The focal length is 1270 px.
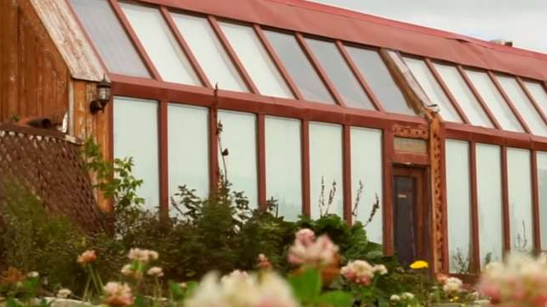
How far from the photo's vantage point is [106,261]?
10089mm

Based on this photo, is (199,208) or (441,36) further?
(441,36)

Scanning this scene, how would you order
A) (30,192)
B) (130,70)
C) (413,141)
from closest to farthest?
(30,192), (130,70), (413,141)

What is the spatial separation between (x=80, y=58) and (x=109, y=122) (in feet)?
2.36

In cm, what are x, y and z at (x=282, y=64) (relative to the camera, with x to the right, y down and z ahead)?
(11, -107, 1521)

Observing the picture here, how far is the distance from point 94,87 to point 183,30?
2.13 m

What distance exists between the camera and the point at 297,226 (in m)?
12.0

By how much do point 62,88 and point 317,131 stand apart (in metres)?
3.44

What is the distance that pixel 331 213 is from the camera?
15.1 metres

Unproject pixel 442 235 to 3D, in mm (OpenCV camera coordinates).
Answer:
(2184, 1069, 16394)

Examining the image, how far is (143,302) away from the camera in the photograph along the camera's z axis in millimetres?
4671

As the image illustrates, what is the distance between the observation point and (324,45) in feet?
53.9

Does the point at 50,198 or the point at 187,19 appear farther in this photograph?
the point at 187,19

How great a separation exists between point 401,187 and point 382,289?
579cm

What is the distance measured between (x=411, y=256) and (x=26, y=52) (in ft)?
18.9

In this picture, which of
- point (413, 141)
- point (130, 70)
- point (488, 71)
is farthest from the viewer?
point (488, 71)

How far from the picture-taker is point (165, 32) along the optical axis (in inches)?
562

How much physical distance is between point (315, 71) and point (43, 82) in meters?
3.93

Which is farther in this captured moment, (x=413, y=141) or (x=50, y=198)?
(x=413, y=141)

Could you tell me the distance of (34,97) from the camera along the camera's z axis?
13086 mm

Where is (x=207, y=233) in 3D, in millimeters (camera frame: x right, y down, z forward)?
(-567, 687, 10969)

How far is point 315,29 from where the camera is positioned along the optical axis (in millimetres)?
16359

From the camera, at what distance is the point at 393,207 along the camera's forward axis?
1595 cm
